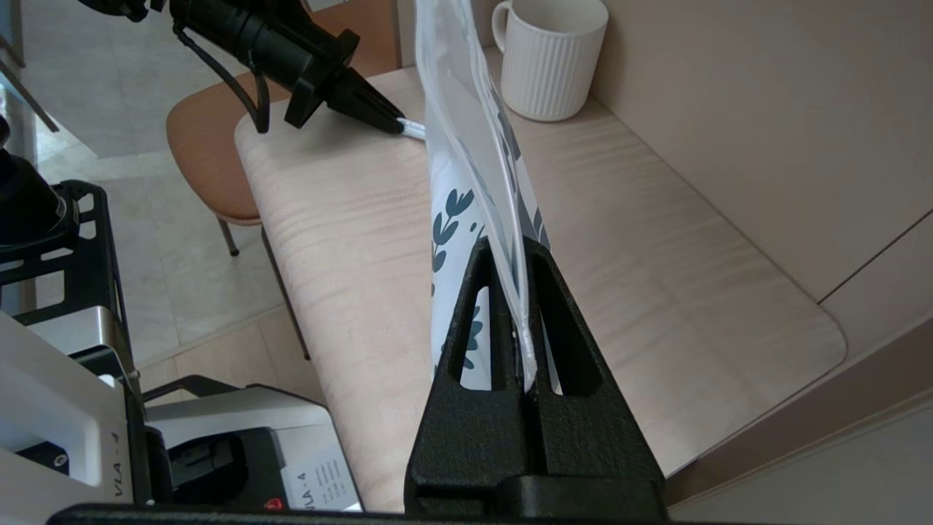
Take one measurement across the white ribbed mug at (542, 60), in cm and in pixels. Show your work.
True span ≈ 8.6 cm
Edge pixels: (504, 60), (596, 60)
Span in the image = 596 - 504 = 92 px
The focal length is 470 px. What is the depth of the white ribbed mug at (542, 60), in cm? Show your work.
Distance from the camera = focal length · true span / span in the image = 470 · 8.6 / 92 = 43.9 cm
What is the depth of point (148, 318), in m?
1.232
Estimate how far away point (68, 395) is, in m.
0.383
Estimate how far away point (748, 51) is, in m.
0.348
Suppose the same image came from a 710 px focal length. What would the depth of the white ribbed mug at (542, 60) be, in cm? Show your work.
Distance from the camera = focal length · true span / span in the image = 710 · 8.6 / 92 = 66.4 cm
